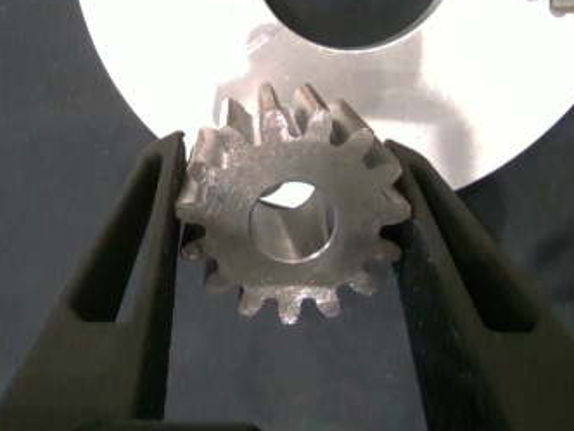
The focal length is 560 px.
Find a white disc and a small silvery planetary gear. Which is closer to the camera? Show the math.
White disc: pixel (462, 89), depth ≈ 14.7 cm
Small silvery planetary gear: pixel (286, 248), depth ≈ 10.6 cm
Depths: 10.6 < 14.7
Closer: small silvery planetary gear
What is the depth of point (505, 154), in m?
0.153
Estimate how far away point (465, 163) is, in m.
0.154
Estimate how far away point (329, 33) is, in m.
0.146
